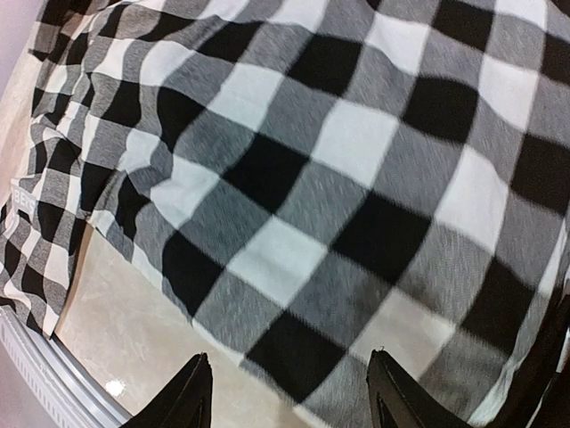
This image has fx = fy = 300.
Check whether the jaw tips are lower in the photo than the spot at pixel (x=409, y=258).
yes
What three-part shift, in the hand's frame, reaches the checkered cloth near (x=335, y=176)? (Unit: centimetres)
2.5cm to the right / 3.8cm up / 8.9cm forward
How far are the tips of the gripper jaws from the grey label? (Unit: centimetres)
36.6cm
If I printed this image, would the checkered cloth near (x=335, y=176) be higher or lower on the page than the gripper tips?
higher
